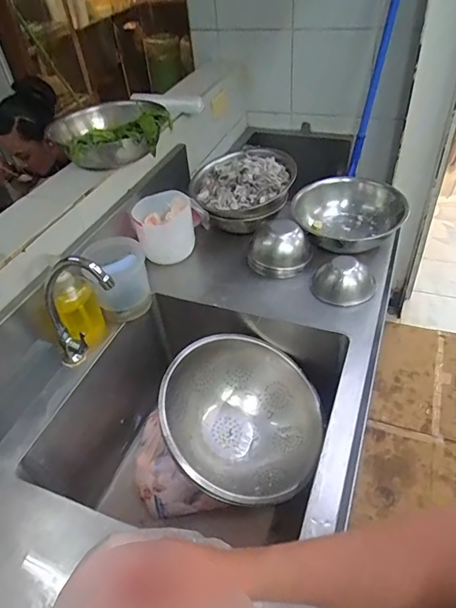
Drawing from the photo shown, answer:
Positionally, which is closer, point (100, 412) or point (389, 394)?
point (100, 412)

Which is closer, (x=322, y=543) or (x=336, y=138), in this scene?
(x=322, y=543)

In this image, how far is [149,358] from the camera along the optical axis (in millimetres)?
1157

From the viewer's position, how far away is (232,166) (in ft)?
4.19

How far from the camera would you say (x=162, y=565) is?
46.2 cm

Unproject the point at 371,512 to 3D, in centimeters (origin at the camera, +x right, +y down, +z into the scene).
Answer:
(49.6, 72.2, 149.9)

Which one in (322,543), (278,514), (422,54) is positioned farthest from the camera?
(422,54)

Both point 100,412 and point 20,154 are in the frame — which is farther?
point 20,154

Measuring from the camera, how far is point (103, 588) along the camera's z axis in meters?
0.44

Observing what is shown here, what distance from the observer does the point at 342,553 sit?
408 mm

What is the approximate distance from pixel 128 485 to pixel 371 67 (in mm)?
1706

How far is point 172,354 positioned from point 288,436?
376mm

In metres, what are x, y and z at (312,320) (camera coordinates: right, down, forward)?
(0.192, 0.037, 0.980)

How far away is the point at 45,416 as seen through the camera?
0.86m

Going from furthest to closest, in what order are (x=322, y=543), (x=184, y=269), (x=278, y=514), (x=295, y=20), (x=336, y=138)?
(x=336, y=138)
(x=295, y=20)
(x=184, y=269)
(x=278, y=514)
(x=322, y=543)

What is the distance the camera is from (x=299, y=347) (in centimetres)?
102.7

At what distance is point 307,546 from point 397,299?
1.75 m

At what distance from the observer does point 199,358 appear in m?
1.05

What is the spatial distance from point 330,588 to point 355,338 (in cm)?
58.6

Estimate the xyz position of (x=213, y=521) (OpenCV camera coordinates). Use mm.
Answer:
(-33, 499, 996)

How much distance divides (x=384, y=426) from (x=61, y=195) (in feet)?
4.62

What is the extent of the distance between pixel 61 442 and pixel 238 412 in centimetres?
42.9

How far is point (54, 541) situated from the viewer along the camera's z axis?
0.69m
